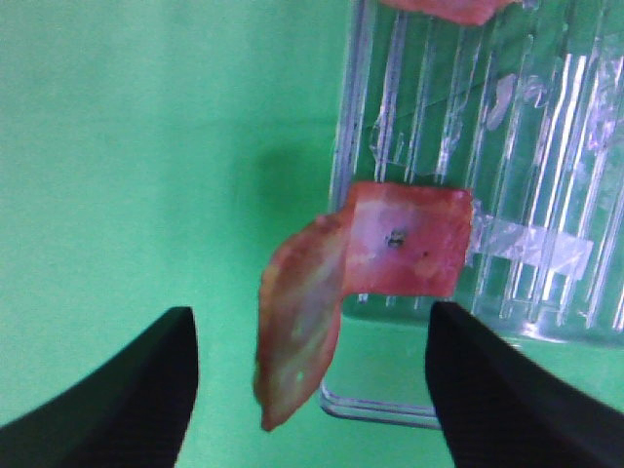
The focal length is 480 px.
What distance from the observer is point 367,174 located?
177mm

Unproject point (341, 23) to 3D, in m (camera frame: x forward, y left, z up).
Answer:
(0.165, -0.011, 0.064)

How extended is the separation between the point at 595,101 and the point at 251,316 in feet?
0.486

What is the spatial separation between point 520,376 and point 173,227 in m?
0.138

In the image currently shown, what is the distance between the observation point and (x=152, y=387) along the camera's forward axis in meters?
0.089

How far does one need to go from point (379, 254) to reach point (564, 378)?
94mm

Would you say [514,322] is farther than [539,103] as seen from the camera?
Yes

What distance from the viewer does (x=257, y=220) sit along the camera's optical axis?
184 millimetres

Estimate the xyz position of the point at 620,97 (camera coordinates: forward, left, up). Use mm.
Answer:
(167, -107, 39)

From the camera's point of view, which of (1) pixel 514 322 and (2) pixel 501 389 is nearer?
(2) pixel 501 389

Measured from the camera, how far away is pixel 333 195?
0.180 metres

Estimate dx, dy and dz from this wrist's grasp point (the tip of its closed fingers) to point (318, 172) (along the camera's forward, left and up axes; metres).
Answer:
(0.057, -0.003, 0.047)

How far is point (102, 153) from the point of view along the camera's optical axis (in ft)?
0.589

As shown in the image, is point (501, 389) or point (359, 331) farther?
point (359, 331)

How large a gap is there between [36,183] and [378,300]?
5.45 inches

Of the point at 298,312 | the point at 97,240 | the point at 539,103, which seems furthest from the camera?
the point at 97,240

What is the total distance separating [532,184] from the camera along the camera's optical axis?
17.5 cm

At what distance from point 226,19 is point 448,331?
12.6 centimetres

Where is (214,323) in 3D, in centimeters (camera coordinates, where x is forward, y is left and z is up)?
(19.5, 3.9, -4.5)

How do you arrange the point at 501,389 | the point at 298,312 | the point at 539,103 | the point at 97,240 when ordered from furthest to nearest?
the point at 97,240
the point at 539,103
the point at 298,312
the point at 501,389

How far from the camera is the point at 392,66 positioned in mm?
167

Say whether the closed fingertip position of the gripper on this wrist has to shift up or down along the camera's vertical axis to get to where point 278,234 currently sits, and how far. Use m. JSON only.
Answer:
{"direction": "up", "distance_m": 0.023}

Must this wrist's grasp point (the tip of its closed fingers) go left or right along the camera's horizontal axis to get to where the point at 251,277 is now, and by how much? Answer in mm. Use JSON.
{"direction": "left", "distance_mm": 23}

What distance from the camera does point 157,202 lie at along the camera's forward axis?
0.602 feet

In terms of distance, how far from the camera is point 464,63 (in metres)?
0.166

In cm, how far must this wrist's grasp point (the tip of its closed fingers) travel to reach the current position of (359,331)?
7.7

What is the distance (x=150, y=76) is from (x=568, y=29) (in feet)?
0.472
